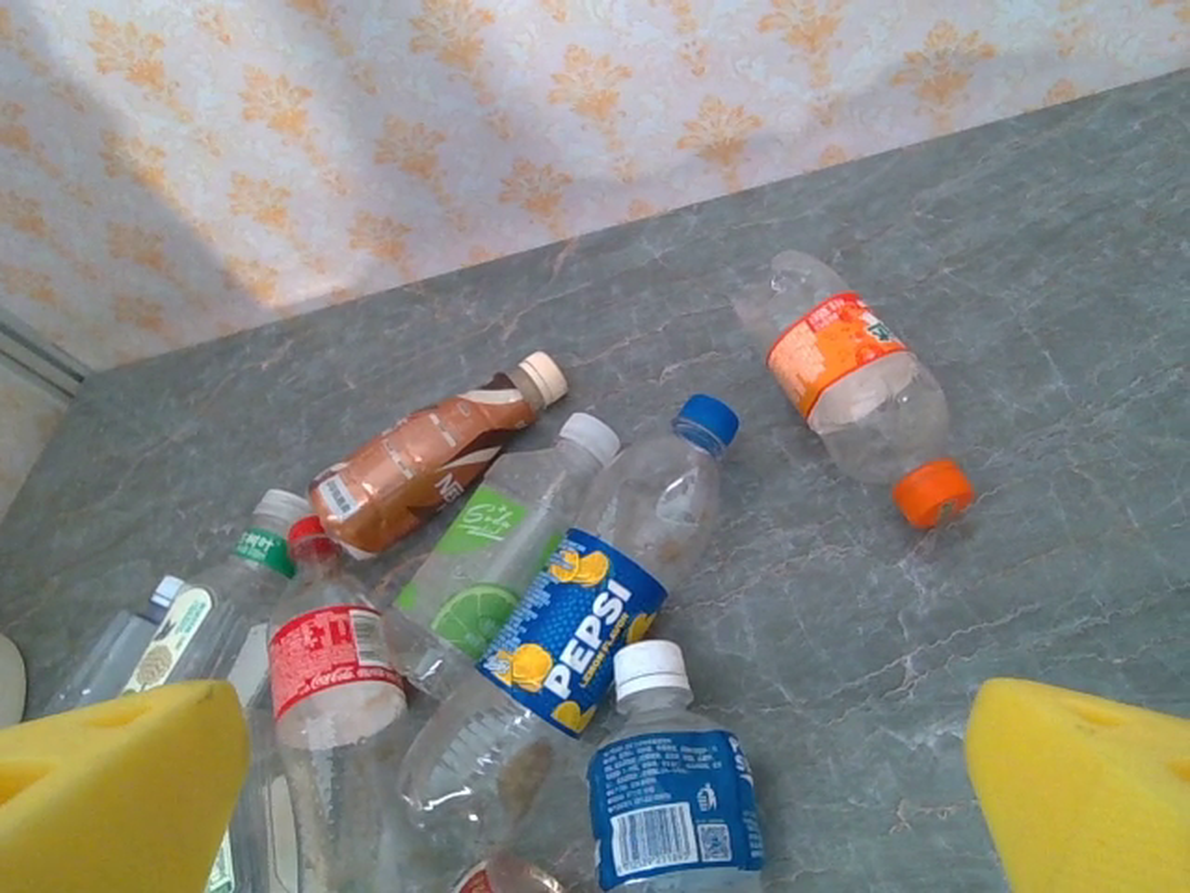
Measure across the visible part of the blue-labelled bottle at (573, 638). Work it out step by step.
Actual size ≈ 23.3 cm
Edge pixels: (435, 839), (731, 411)
Apparent size = √((731 − 435)² + (839 − 411)²) = 520 px
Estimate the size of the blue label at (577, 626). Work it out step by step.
Actual size ≈ 7.5 cm
Edge pixels: (524, 706), (623, 557)
Apparent size = √((623 − 524)² + (706 − 557)²) = 179 px
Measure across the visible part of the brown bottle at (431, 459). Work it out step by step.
Actual size ≈ 16.4 cm
Edge pixels: (325, 530), (560, 373)
Apparent size = √((560 − 325)² + (530 − 373)²) = 283 px
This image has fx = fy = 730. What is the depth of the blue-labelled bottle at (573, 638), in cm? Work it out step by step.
Depth = focal length × actual size ÷ apparent size = 730 × 23.3 ÷ 520 = 32.7 cm
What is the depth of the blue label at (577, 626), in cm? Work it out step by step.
Depth = focal length × actual size ÷ apparent size = 730 × 7.5 ÷ 179 = 30.6 cm
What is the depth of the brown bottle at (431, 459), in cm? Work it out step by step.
Depth = focal length × actual size ÷ apparent size = 730 × 16.4 ÷ 283 = 42.3 cm
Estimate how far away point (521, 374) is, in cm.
44.5
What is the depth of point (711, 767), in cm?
26.3
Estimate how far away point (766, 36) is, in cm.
44.6
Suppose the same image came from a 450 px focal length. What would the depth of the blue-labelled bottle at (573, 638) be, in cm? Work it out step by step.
Depth = focal length × actual size ÷ apparent size = 450 × 23.3 ÷ 520 = 20.2 cm
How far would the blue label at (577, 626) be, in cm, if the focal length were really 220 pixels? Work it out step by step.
Depth = focal length × actual size ÷ apparent size = 220 × 7.5 ÷ 179 = 9.2 cm
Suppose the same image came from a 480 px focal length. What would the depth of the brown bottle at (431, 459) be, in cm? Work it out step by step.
Depth = focal length × actual size ÷ apparent size = 480 × 16.4 ÷ 283 = 27.8 cm
